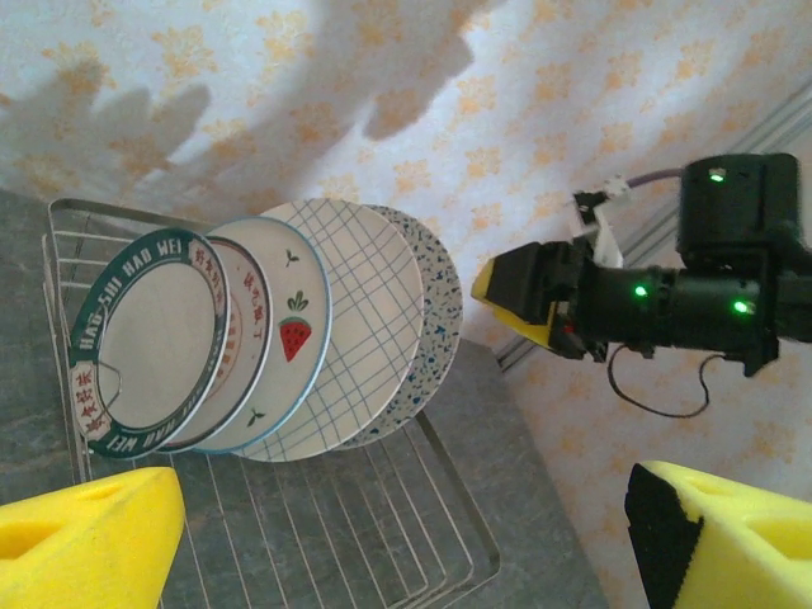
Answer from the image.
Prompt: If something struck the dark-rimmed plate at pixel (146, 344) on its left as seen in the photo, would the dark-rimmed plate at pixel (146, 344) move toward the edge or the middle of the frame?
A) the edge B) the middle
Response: B)

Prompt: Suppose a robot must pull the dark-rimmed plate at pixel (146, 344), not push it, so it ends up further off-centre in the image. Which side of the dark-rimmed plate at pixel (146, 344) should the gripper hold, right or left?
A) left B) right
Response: A)

